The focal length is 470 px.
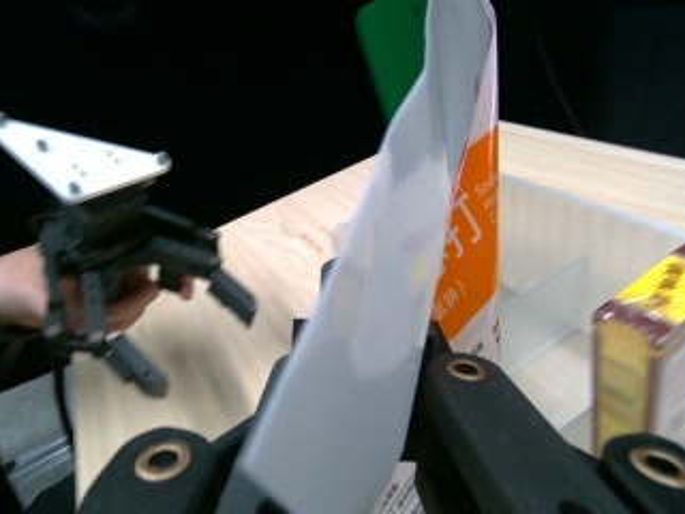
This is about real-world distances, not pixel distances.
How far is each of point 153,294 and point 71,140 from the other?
125mm

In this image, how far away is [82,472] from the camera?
317 mm

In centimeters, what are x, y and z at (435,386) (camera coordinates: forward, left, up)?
(7.0, -1.4, -1.9)

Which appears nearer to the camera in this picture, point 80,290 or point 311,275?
point 80,290

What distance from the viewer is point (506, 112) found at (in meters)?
1.429

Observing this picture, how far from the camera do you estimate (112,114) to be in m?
0.929

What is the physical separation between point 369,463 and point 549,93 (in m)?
1.550

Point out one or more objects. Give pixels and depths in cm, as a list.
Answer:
- yellow box [671, 345]: 16.2 cm

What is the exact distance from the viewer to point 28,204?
2.985ft

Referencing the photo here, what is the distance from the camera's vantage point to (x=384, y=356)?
0.231 feet

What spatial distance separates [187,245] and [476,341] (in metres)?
0.230

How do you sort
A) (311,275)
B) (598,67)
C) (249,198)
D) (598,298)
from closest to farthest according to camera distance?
(598,298) → (311,275) → (249,198) → (598,67)

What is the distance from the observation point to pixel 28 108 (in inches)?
33.72

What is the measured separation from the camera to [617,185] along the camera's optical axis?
0.463m

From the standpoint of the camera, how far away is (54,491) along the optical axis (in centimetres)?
37.3

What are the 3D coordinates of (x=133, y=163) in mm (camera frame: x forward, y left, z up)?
(262, 121, 54)

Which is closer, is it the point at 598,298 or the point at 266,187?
the point at 598,298

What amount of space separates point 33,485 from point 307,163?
102.5 cm
